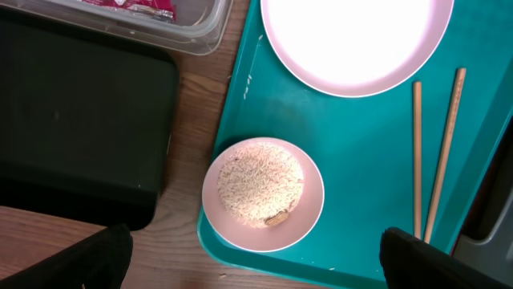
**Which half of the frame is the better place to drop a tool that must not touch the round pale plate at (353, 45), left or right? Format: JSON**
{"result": "left"}

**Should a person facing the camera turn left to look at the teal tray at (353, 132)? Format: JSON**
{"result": "yes"}

